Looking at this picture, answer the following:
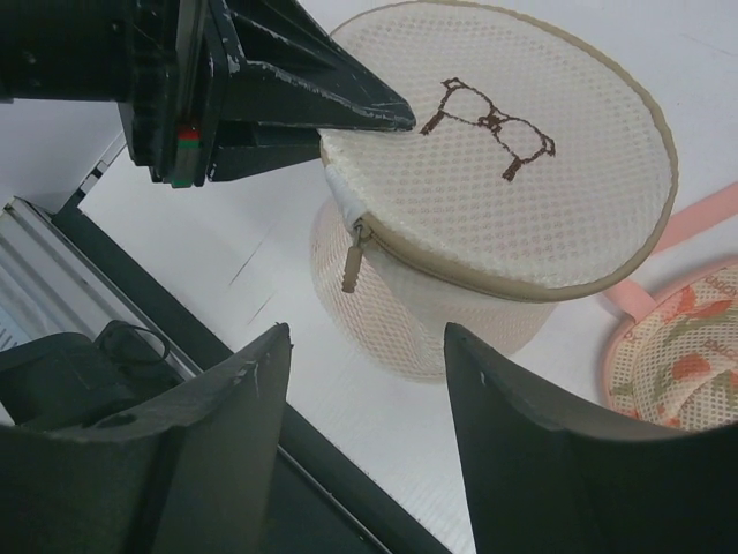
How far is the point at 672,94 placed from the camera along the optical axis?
36.2 cm

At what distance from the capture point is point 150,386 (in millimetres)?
374

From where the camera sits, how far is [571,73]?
21.0cm

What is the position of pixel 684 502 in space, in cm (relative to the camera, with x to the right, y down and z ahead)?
(2.9, 2.1, 4.2)

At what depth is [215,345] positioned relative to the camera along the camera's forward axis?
40.5 cm

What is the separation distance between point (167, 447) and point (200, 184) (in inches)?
5.05

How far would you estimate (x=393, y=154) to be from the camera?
17.0 centimetres

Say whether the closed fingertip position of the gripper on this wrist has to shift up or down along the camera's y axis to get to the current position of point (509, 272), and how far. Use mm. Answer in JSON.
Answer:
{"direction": "up", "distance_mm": 21}

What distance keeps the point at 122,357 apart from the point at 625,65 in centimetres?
51.1

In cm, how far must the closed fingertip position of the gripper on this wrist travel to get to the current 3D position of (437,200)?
5.5

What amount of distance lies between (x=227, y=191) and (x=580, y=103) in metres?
0.334

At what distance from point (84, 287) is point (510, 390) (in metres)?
0.479

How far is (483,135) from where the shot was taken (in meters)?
0.181

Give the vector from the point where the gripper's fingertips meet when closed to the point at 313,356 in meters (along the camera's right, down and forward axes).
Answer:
(-0.047, 0.044, 0.231)

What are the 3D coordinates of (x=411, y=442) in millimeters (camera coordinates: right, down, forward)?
(31, 123, 346)

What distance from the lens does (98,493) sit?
51 millimetres

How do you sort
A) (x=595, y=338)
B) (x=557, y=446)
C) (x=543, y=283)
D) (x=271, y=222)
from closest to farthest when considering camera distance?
(x=557, y=446)
(x=543, y=283)
(x=595, y=338)
(x=271, y=222)

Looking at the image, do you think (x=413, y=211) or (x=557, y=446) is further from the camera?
(x=413, y=211)

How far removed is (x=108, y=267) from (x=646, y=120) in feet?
1.546

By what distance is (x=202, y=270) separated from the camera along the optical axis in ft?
1.395

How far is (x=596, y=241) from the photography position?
16.7 cm

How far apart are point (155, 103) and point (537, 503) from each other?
0.153 meters

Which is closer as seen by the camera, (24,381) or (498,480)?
(498,480)

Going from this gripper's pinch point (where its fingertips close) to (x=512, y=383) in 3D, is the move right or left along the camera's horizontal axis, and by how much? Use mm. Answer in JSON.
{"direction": "right", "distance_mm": 31}

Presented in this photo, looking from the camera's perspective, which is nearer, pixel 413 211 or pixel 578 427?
pixel 578 427

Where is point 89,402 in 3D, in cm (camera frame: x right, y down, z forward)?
(-17.1, 7.3, 27.2)

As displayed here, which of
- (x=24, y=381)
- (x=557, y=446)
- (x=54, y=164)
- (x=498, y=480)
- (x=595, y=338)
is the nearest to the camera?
(x=557, y=446)
